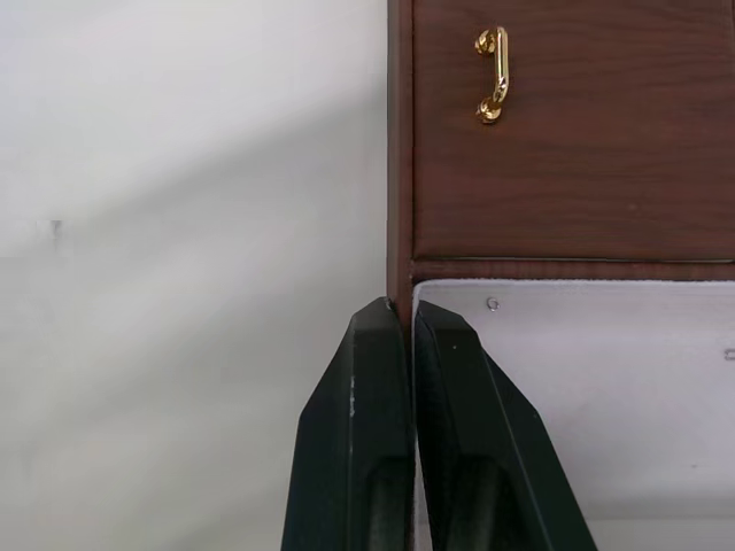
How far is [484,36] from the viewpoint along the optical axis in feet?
0.324

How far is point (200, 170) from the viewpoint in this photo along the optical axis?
0.117 m

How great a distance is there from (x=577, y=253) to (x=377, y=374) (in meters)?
0.054

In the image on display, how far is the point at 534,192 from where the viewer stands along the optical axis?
0.314 ft

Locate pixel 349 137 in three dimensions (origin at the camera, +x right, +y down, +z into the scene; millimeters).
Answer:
(-4, -36, 117)

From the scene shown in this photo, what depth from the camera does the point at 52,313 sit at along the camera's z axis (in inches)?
4.33

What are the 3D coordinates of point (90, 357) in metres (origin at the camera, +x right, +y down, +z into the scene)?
(-0.068, 0.020, 0.110)

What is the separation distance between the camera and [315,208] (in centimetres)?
11.7

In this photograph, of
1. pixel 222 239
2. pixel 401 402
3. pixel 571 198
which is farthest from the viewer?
pixel 222 239

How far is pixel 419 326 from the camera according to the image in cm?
8.3

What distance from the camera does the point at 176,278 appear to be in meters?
0.114

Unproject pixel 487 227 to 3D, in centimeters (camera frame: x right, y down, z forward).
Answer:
(2.6, -1.0, 9.7)

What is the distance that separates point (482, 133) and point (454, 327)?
0.047 metres

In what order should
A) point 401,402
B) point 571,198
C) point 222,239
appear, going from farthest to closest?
point 222,239
point 571,198
point 401,402

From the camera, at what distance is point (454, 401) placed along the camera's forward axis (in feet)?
0.210

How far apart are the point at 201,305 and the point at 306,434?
0.062 meters

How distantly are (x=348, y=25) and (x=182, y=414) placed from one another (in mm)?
109

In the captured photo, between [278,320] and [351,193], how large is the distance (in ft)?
0.123

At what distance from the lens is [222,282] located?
0.377ft

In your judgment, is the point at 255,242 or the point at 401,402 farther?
the point at 255,242

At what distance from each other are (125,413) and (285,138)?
80 millimetres

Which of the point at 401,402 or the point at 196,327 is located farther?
the point at 196,327

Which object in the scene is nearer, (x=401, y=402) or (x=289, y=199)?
(x=401, y=402)
